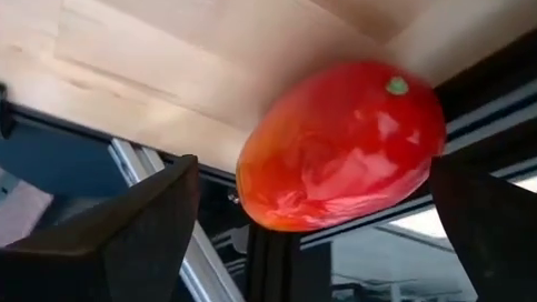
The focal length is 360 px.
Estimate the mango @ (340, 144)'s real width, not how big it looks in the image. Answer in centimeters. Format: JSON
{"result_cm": 5.6}

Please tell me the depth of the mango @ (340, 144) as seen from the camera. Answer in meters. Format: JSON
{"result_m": 0.124}

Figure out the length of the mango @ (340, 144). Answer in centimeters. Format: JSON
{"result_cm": 8.6}

